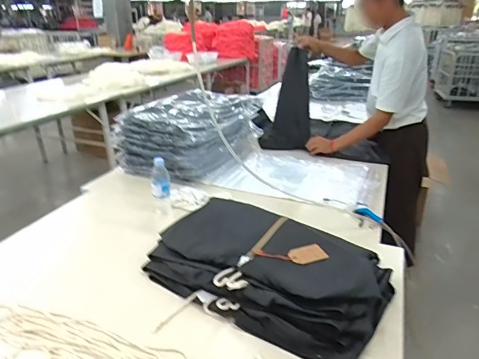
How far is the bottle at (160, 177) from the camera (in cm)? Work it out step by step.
Edge pixels: (160, 157), (160, 198)
Physical size ≈ 14.6 cm
Apparent size = 198 - 157 = 41 px
Focal length ≈ 390 px
Depth = focal length · physical size / apparent size = 390 · 14.6 / 41 = 138.9 cm
